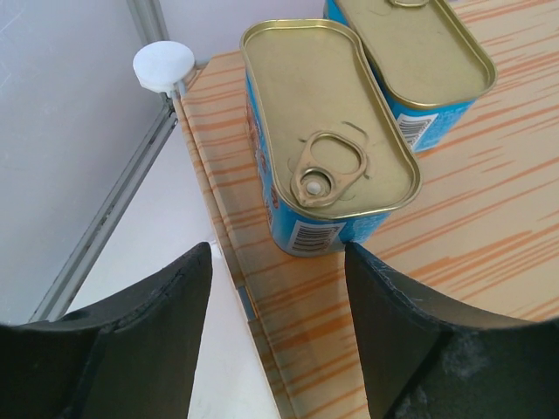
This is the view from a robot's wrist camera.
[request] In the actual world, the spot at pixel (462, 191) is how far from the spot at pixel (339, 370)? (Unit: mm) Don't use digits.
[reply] One hundred twelve millimetres.
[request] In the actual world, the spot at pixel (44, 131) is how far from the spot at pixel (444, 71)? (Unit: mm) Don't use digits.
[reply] Four hundred thirty-three millimetres.
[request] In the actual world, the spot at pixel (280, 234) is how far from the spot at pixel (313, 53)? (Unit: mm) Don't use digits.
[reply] Eighty millimetres.
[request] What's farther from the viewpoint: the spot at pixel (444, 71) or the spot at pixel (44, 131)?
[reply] The spot at pixel (44, 131).
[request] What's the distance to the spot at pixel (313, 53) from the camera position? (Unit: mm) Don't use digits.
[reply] One hundred forty-eight millimetres.
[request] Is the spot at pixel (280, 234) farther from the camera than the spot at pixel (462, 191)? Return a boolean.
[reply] False
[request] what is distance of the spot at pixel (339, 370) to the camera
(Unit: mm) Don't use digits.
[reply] One hundred thirty-five millimetres.
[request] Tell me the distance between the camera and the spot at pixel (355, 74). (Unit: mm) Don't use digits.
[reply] One hundred forty-five millimetres.
